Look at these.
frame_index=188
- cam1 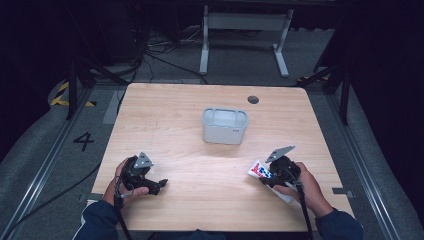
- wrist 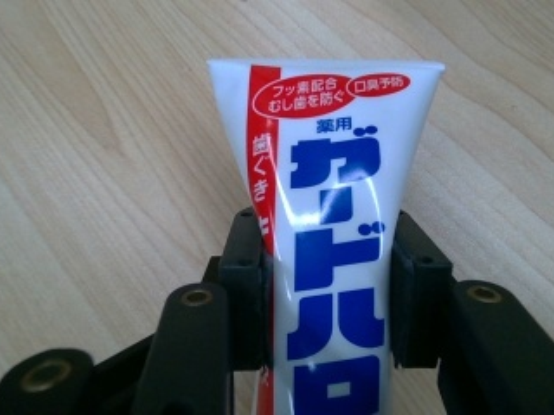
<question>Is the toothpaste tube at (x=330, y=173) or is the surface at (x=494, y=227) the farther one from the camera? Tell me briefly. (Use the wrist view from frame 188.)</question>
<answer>It's the surface at (x=494, y=227).</answer>
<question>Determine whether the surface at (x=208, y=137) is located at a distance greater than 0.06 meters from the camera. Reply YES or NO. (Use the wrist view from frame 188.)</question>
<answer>YES</answer>
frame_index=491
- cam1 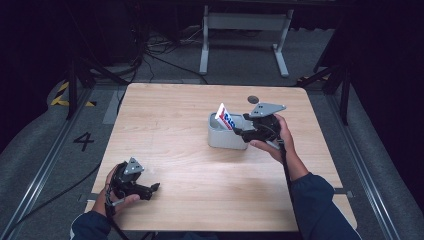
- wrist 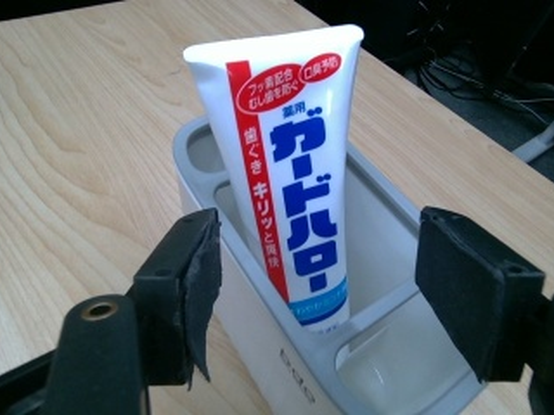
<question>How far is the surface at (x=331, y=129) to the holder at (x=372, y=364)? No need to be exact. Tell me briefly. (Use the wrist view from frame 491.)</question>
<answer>About 0.16 meters.</answer>
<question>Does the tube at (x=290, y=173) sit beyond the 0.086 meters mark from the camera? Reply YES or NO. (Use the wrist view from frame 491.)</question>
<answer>YES</answer>
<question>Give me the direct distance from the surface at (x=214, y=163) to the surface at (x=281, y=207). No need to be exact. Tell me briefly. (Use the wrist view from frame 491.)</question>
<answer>~0.05 meters</answer>
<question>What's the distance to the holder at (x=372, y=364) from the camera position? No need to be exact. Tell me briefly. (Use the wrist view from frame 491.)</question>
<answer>About 0.22 meters from the camera.</answer>
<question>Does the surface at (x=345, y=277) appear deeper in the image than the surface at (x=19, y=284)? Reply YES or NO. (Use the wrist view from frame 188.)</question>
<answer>NO</answer>
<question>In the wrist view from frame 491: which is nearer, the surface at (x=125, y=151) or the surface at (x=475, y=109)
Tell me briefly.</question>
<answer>The surface at (x=125, y=151), I think.</answer>
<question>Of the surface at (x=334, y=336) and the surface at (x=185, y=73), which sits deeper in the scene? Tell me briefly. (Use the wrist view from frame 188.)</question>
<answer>The surface at (x=185, y=73) is further away.</answer>
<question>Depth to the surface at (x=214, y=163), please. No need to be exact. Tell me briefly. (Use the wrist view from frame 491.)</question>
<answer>0.17 meters or so.</answer>
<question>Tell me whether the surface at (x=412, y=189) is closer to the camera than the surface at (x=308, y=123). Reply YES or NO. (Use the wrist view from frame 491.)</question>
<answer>NO</answer>
